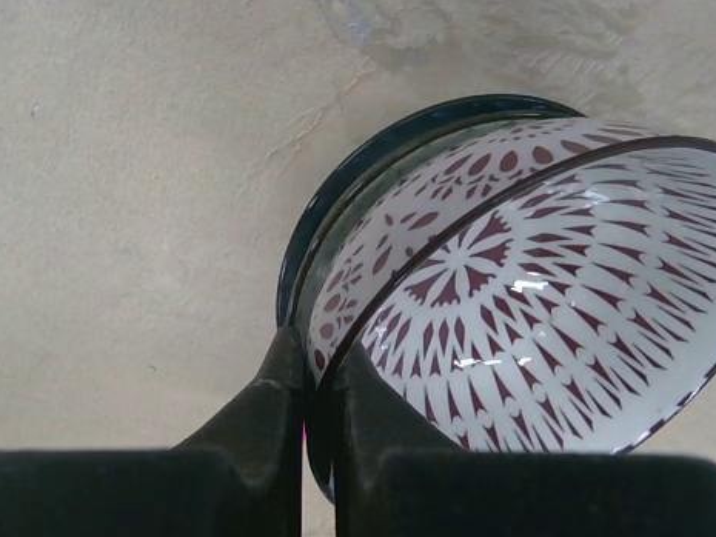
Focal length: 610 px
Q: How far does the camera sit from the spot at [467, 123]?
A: The distance from the camera to the spot at [467, 123] is 14.7 centimetres.
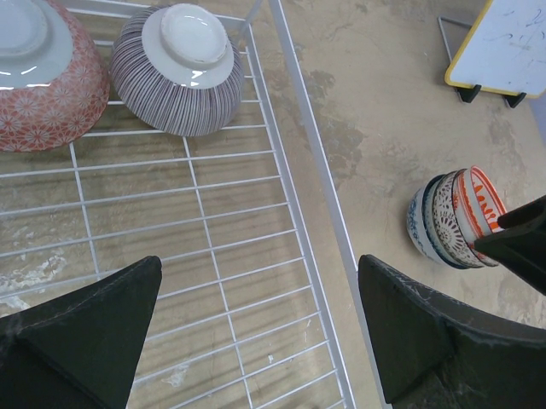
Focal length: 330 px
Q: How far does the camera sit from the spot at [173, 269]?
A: The distance from the camera to the spot at [173, 269] is 29.8 centimetres.
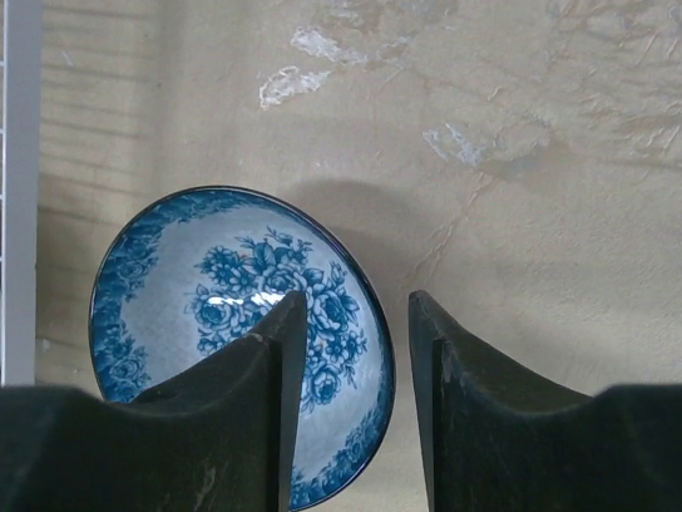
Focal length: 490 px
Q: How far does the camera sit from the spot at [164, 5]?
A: The distance from the camera to the spot at [164, 5] is 22.1 centimetres.
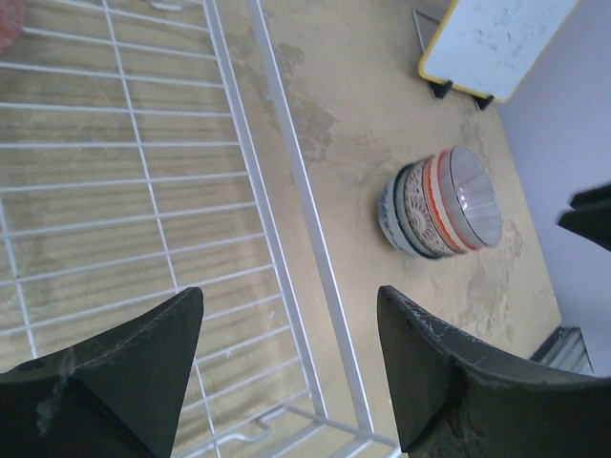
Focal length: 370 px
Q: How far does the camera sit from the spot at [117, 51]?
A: The distance from the camera to the spot at [117, 51] is 30.9 centimetres.
